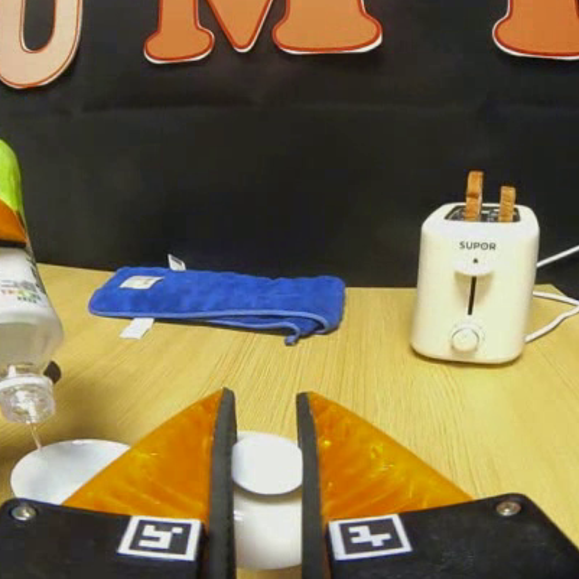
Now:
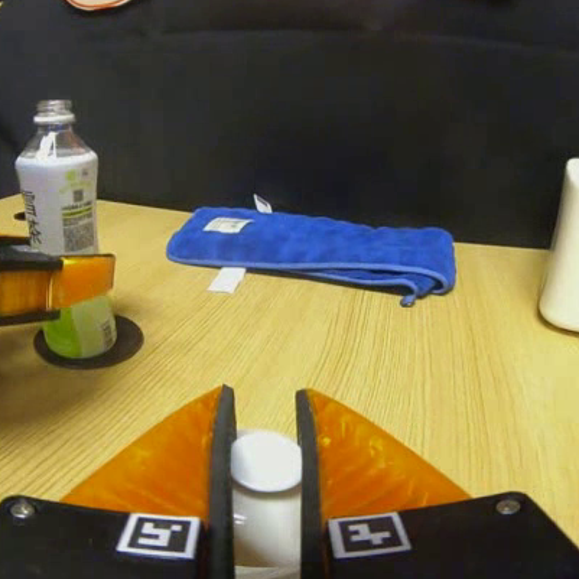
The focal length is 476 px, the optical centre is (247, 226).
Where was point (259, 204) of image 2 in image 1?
[172, 262]
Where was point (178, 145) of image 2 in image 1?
[99, 211]
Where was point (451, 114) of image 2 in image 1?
[333, 172]
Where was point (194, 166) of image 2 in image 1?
[117, 232]
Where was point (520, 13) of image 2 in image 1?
[391, 73]
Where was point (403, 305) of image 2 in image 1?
[287, 344]
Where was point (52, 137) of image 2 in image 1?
moved
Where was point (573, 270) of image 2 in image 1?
[431, 306]
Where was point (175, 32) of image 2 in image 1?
[91, 109]
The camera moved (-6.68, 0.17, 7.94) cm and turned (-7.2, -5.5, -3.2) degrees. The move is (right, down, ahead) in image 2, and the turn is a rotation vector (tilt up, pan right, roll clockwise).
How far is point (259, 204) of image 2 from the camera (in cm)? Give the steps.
Same point in image 1: (172, 262)
Lens distortion: small
Without the rotation = (172, 262) rotated by (7.2, 5.5, 3.2) degrees = (218, 199)
Disparity in x = 218 − 259 = -41 px
Pixels from centre = 218 − 247 = -29 px
Depth = (focal length × move right − pixels from centre × move ahead) ÷ disparity = (476 × (-6.68) − (-29) × 7.94) ÷ (-41) = (-3179.68 − (-230.26)) ÷ (-41) = -2949.42 ÷ (-41) = 71.9 cm
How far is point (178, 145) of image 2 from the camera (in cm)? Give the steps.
Same point in image 1: (99, 211)
Lens distortion: too large to triangulate
Depth by eye ≈ 73.1 cm
